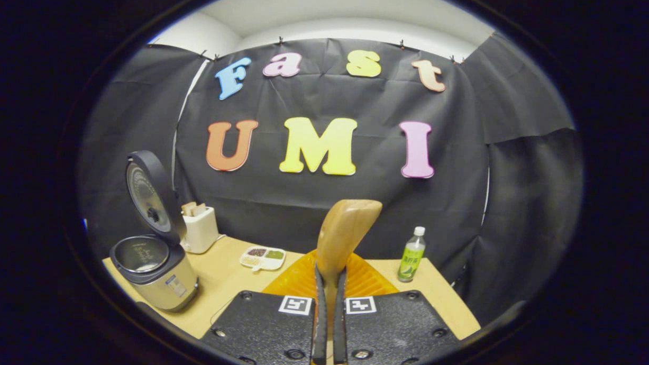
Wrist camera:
Operator: Guess how far the point at x=238, y=80 is from the lens. In centimetres, please. Just the number.
Robot: 84.8
Operator: Does the point at x=415, y=144 fall at a range of less than 45cm from the camera?
Robot: No
Operator: Find the real distance, not the image one, between the point at x=440, y=199 and the point at x=404, y=258. In centimetres, please. Just the number.
Robot: 47.1
